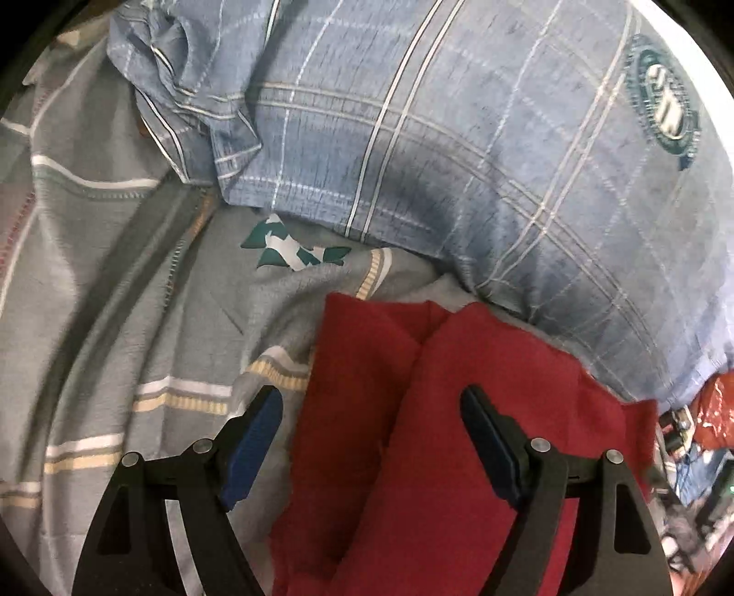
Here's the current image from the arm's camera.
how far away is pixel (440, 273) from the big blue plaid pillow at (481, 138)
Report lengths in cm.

11.3

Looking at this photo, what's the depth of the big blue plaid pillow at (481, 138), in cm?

16.1

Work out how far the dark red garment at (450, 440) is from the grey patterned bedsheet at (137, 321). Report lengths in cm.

18.2

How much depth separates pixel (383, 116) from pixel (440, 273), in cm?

5.6

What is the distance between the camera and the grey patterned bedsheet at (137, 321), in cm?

12.7

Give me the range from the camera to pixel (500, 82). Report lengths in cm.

13.4

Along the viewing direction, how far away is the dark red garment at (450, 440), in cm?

12.6

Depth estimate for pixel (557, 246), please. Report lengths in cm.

16.4

